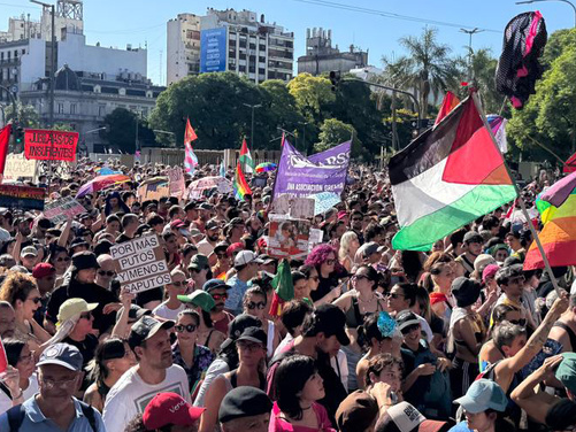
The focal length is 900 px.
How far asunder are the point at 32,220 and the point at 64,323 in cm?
769

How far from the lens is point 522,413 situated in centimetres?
519

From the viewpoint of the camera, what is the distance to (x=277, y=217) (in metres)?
11.9

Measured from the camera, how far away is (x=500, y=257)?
10541 millimetres

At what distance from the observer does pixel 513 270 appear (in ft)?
24.3

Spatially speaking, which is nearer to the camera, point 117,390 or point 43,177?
point 117,390

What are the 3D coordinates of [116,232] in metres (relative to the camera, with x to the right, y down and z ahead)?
(-2.42, 0.24, 12.87)

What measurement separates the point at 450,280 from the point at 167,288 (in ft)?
8.49

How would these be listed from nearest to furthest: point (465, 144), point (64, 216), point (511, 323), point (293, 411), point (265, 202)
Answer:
point (293, 411) < point (511, 323) < point (465, 144) < point (64, 216) < point (265, 202)

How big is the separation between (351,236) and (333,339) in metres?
5.43

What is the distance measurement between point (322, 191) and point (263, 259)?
4.14 meters

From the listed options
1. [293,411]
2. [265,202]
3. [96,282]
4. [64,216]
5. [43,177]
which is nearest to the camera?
[293,411]

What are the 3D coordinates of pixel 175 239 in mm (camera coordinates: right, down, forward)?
(-1438, 303, 11576)

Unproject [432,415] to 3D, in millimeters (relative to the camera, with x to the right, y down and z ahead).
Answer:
(951, 1309, 5833)

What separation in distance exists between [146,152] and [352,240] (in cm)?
5684

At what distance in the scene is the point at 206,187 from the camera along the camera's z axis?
71.2 feet

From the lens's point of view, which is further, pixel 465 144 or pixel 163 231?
pixel 163 231

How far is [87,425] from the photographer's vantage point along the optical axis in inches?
177

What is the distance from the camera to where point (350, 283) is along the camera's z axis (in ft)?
29.6

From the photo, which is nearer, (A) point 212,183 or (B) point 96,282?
(B) point 96,282

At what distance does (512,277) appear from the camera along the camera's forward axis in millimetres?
7357

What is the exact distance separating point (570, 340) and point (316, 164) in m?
8.81

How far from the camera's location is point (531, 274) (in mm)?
8347
